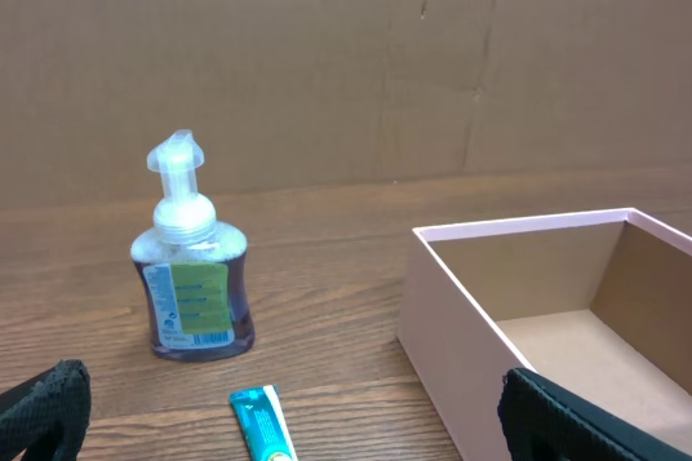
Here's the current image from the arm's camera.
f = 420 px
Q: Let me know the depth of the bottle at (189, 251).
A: 27.9cm
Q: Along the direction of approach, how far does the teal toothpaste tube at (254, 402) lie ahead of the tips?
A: 13.5cm
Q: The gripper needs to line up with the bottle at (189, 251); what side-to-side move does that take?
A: 7.3cm to the left
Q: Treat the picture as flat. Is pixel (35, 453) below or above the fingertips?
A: below
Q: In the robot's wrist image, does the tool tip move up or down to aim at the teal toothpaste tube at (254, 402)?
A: down
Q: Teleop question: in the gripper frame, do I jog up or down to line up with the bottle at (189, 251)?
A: down
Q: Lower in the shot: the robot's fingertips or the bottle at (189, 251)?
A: the robot's fingertips
